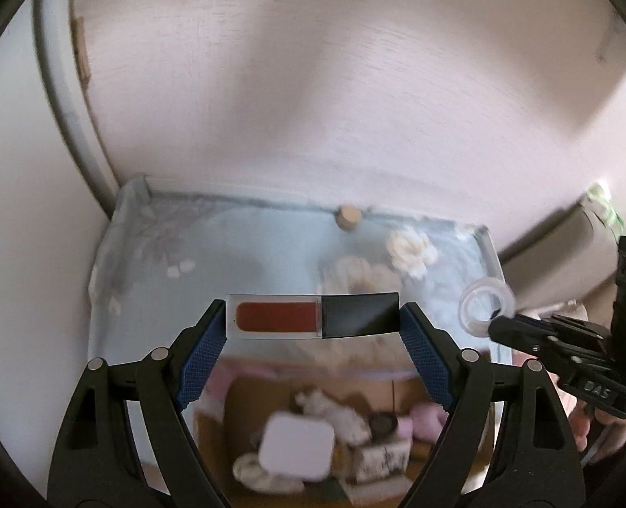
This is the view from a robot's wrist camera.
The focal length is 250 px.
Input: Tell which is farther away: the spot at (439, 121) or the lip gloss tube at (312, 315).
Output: spot at (439, 121)
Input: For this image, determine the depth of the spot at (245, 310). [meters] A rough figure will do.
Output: 0.10
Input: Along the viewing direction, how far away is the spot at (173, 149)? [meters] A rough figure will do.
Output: 0.27
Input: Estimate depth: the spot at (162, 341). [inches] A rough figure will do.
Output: 10
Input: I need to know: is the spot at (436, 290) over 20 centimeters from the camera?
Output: yes
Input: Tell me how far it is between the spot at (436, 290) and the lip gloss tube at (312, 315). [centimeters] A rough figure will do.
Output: 32
